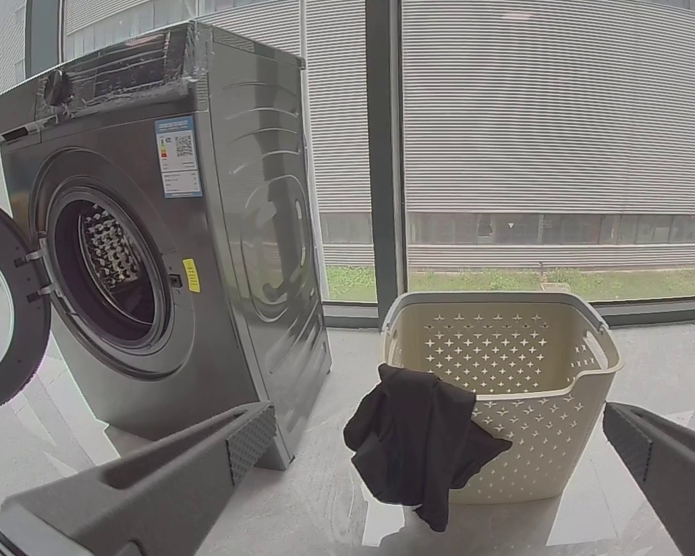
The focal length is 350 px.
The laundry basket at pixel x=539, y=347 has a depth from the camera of 670 mm.
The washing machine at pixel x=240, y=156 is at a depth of 547 mm.
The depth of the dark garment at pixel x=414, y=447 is 483 mm.
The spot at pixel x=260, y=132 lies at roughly 596 mm from the camera.
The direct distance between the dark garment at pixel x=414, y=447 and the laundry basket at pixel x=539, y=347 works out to 372 mm.
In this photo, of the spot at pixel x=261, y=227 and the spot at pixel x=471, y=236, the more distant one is the spot at pixel x=471, y=236.
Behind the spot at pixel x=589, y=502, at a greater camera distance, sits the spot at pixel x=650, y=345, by 337 mm.
